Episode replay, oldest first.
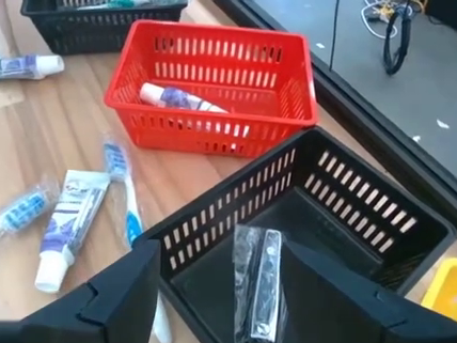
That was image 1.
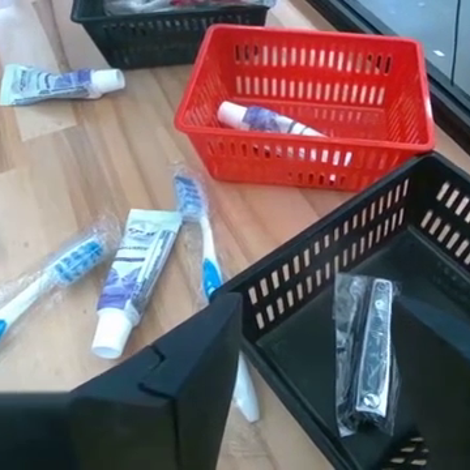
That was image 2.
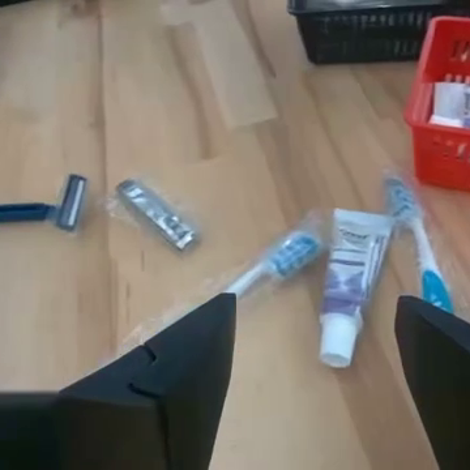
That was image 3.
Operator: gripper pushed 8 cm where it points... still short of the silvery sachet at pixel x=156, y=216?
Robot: Yes.
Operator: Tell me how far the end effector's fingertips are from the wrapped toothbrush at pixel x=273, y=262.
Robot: 12.8 cm.
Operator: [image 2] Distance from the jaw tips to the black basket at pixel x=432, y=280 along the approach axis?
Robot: 13.1 cm.
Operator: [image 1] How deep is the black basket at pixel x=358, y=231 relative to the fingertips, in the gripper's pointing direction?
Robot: 12.6 cm.
